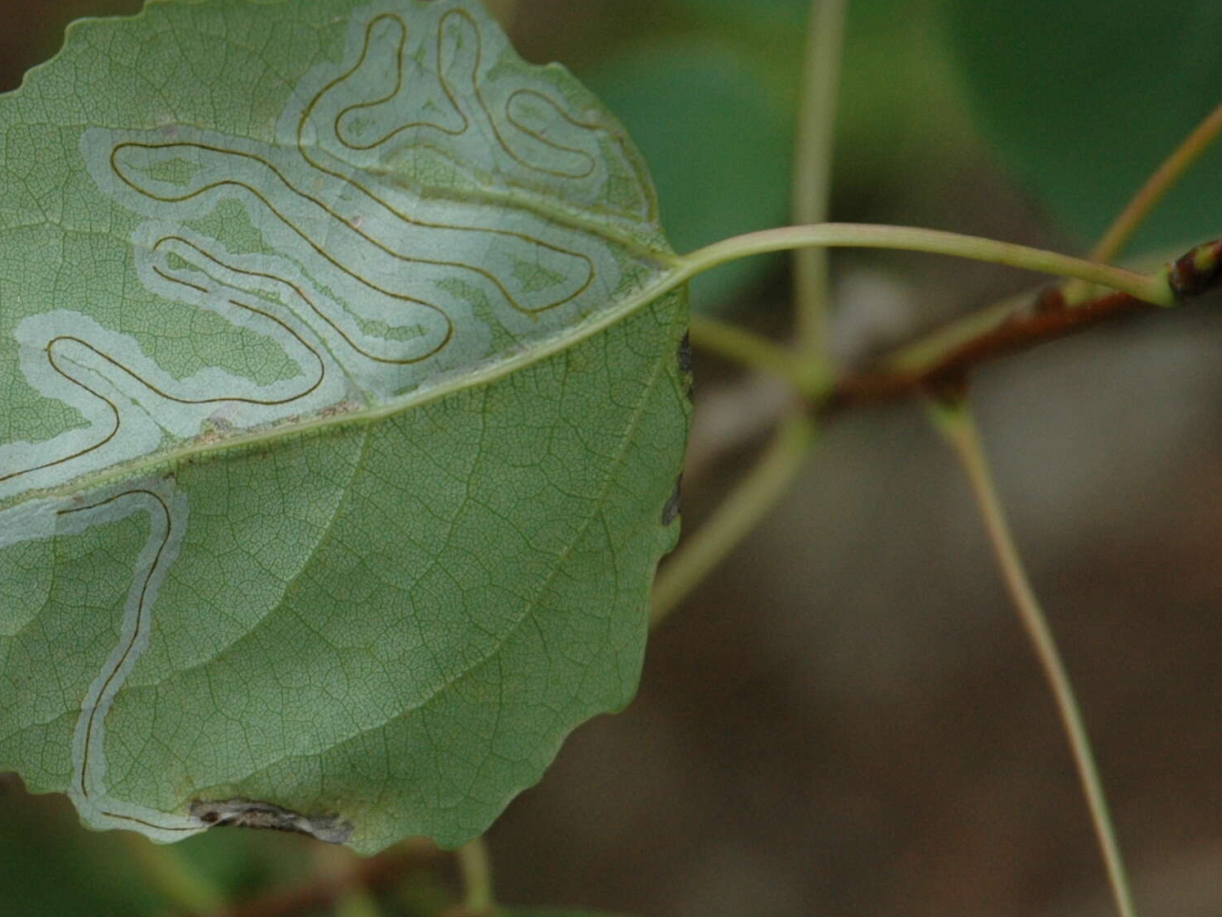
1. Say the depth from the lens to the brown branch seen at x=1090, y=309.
Approx. 11.4 centimetres.
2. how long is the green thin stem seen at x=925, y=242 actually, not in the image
Approx. 2.6 centimetres.
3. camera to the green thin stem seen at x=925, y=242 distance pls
Approx. 10.5 centimetres.
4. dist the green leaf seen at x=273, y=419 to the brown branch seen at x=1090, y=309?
Approx. 4.8 centimetres.
